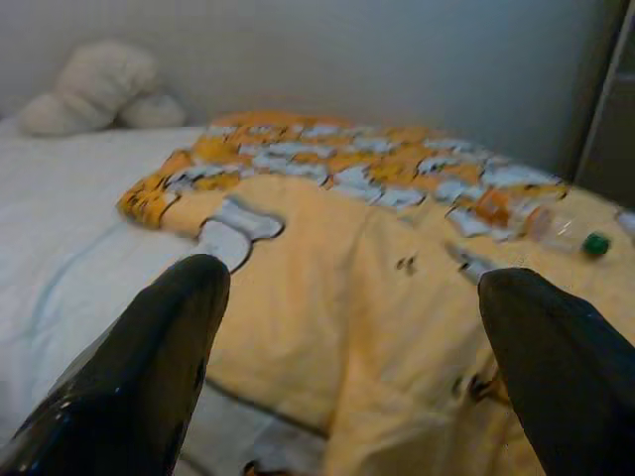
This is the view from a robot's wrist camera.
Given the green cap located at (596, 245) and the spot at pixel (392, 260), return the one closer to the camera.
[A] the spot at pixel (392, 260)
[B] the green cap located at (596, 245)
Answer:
[A]
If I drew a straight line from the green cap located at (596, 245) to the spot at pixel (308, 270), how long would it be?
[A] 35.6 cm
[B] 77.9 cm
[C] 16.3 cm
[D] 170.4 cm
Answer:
[A]
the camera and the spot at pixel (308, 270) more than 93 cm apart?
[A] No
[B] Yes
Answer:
[A]
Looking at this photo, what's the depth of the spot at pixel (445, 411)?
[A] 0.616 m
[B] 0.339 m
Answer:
[B]
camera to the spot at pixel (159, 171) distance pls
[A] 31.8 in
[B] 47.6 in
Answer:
[A]
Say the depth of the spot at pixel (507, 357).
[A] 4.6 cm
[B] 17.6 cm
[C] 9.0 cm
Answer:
[C]
